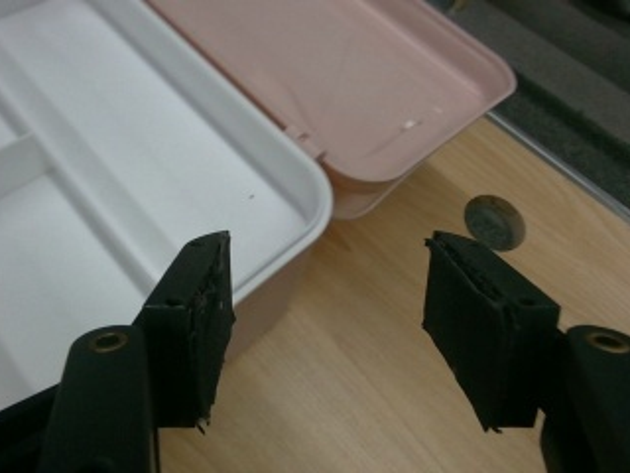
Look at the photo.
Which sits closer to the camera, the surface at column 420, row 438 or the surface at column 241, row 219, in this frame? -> The surface at column 241, row 219 is in front.
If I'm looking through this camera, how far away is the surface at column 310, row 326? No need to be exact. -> Depth: 28 cm.
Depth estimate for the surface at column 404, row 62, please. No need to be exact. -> Approximately 28 cm.
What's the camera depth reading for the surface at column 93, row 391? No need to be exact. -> That's 5 cm.
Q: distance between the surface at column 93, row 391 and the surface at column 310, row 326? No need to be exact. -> approx 23 cm
